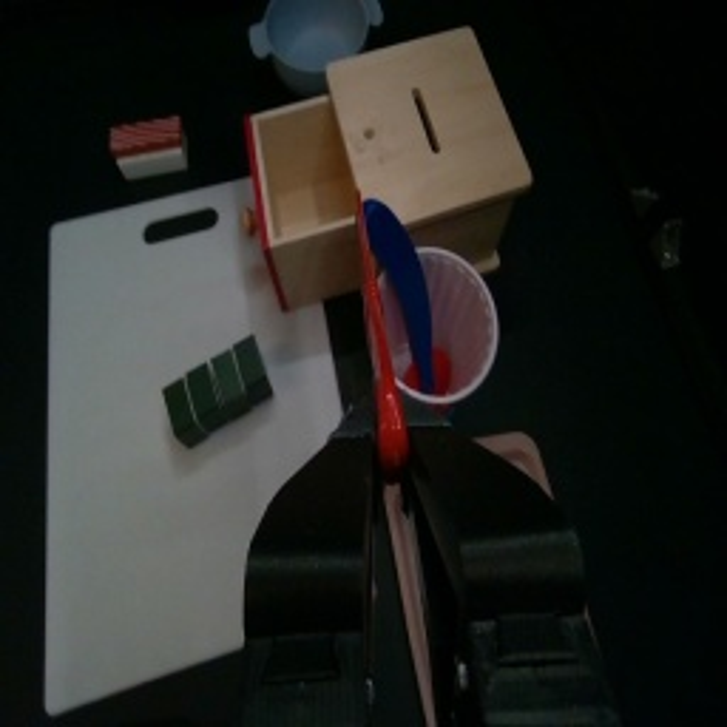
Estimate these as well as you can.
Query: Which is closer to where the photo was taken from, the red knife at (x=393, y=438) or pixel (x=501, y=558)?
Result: pixel (x=501, y=558)
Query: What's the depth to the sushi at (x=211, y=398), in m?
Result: 0.392
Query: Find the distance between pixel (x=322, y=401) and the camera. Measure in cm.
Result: 43.1
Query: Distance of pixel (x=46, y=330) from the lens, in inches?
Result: 18.0
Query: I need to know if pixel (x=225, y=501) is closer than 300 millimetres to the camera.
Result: no
